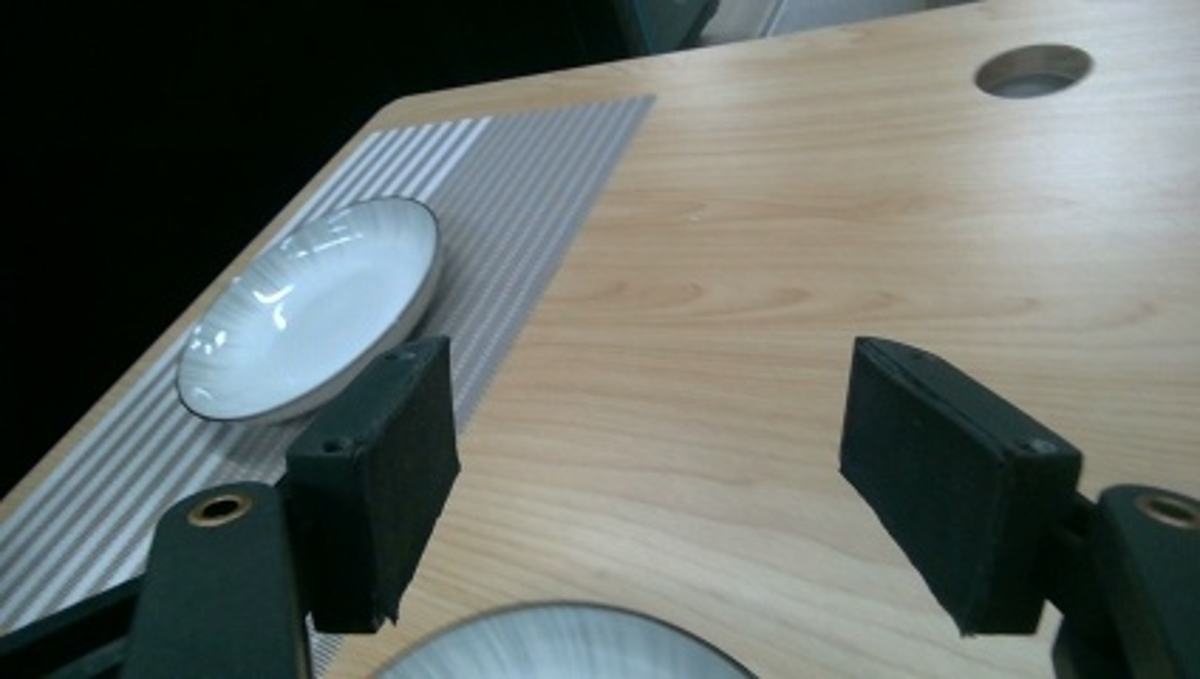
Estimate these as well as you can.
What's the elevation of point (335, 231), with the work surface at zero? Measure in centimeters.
2.4
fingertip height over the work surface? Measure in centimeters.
12.4
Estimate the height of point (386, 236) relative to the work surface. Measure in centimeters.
1.6
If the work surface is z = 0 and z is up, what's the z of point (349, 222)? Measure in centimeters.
2.6
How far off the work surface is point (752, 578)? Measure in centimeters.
0.0
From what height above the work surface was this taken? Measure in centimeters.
20.9
